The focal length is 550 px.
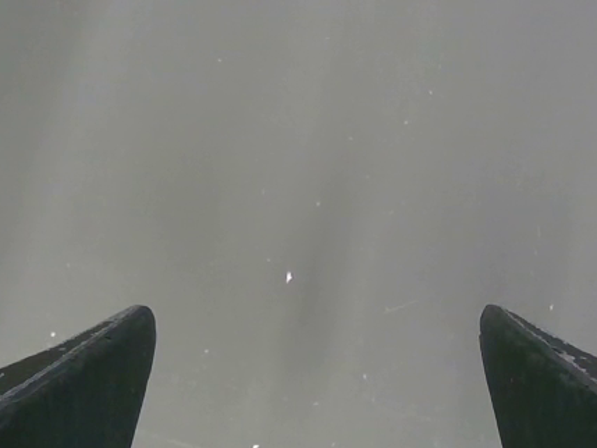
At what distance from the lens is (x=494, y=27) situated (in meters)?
0.37

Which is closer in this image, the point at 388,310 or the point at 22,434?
the point at 22,434

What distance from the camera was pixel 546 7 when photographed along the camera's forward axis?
37.4 cm

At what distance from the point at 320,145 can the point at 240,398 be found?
0.564 ft

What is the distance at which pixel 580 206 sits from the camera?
1.137ft

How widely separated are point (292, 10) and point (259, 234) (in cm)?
16.0

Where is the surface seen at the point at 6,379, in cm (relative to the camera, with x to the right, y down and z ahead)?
(-5.0, 2.7, 9.5)

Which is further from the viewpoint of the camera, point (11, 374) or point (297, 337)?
point (297, 337)

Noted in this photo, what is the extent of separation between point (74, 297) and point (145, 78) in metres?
0.15

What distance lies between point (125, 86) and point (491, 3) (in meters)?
0.26

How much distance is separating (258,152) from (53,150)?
0.457 feet

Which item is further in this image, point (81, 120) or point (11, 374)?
point (81, 120)

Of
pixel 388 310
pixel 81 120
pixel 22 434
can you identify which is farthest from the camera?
pixel 81 120

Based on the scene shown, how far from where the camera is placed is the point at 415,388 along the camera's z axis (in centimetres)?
33.3

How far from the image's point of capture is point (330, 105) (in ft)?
1.22

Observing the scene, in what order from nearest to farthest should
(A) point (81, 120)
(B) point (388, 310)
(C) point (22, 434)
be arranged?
1. (C) point (22, 434)
2. (B) point (388, 310)
3. (A) point (81, 120)

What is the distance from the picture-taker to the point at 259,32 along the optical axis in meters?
0.39

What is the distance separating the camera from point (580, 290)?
337 mm

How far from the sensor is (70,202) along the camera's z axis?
0.37 meters

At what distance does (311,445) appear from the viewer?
331mm

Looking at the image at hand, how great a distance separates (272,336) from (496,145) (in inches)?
7.62

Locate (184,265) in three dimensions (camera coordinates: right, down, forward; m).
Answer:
(-0.074, 0.027, 0.358)

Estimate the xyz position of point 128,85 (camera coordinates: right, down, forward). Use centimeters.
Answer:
(-11.6, -9.5, 38.4)
